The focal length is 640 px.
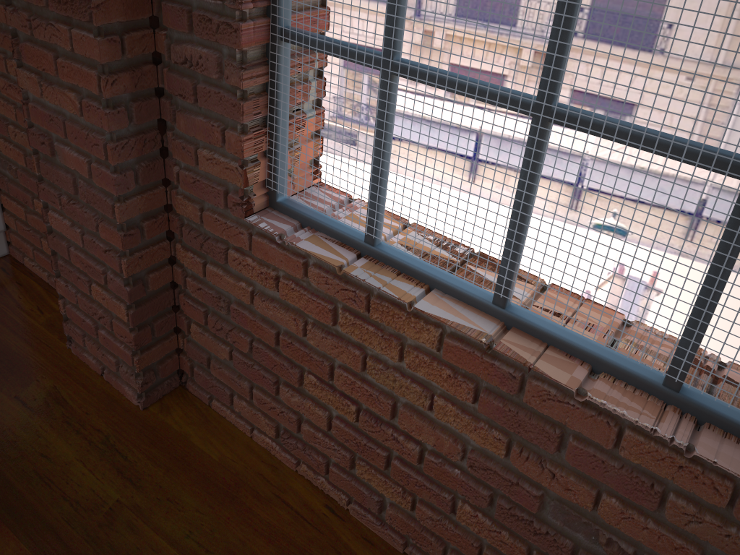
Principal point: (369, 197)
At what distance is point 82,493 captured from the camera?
1566 millimetres

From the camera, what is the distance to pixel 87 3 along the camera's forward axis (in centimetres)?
130

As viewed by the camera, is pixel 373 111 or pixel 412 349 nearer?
pixel 412 349

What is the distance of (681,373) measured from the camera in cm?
101

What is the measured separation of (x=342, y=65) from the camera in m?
5.18

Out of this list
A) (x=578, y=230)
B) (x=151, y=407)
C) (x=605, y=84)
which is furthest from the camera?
(x=578, y=230)

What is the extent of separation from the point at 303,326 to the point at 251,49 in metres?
0.62

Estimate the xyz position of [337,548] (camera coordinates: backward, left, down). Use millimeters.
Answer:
(-1498, 77, 826)

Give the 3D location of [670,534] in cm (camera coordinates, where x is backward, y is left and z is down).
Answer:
(-103, -49, 55)

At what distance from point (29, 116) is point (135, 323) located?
597 mm

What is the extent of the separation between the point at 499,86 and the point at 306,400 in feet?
3.03

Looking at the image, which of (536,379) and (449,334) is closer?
(536,379)

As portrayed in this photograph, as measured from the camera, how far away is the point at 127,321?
5.51 feet

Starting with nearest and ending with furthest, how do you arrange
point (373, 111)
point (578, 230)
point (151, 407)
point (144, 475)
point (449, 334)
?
point (449, 334)
point (144, 475)
point (151, 407)
point (578, 230)
point (373, 111)

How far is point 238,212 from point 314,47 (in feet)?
1.39

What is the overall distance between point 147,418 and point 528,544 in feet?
3.55

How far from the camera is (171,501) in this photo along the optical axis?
1568 millimetres

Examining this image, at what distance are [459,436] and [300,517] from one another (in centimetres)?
55

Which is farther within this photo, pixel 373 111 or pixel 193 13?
pixel 373 111

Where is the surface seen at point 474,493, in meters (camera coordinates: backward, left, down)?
(-1.28, -0.21, 0.59)

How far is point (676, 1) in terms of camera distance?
3.91 m

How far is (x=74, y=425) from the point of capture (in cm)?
175

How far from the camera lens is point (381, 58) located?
113cm
